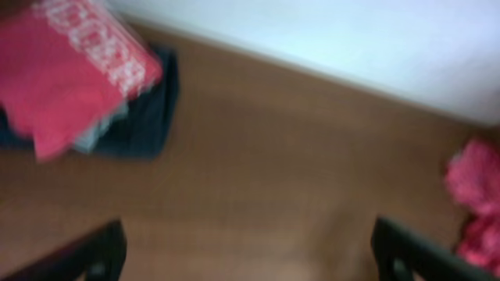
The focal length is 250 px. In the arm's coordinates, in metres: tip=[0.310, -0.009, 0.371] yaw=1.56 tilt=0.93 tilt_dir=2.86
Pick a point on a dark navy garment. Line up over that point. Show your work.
Dark navy garment: at (134, 137)
Going straight down, the gripper lands at: (174, 249)
Gap right in the picture ≈ -0.090 m
Gap up in the picture ≈ 0.171 m
Picture right, in the arm's axes = (cos(yaw), sin(yaw)) = (cos(1.56), sin(1.56)) = (0.011, 1.000)
Picture up, in the arm's axes = (-sin(yaw), cos(yaw)) = (-1.000, 0.011)
Move = gap right · picture right + gap up · picture up = -0.090 · (0.011, 1.000) + 0.171 · (-1.000, 0.011) = (-0.172, -0.088) m
Target = tip + move = (0.310, -0.009) + (-0.172, -0.088) = (0.138, -0.097) m
Length of the move = √((-0.172)² + (-0.088)²) = 0.193 m
Already lined up (within 0.02 m)? 0.193 ≥ 0.02, so no
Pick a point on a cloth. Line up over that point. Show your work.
Cloth: at (76, 65)
Going straight down, the gripper lands at: (174, 249)
Gap right in the picture ≈ -0.176 m
Gap up in the picture ≈ 0.238 m
Picture right, in the arm's axes = (cos(yaw), sin(yaw)) = (cos(1.56), sin(1.56)) = (0.011, 1.000)
Picture up, in the arm's axes = (-sin(yaw), cos(yaw)) = (-1.000, 0.011)
Move = gap right · picture right + gap up · picture up = -0.176 · (0.011, 1.000) + 0.238 · (-1.000, 0.011) = (-0.240, -0.173) m
Target = tip + move = (0.310, -0.009) + (-0.240, -0.173) = (0.070, -0.182) m
Length of the move = √((-0.240)² + (-0.173)²) = 0.296 m
Already lined up (within 0.02 m)? 0.296 ≥ 0.02, so no
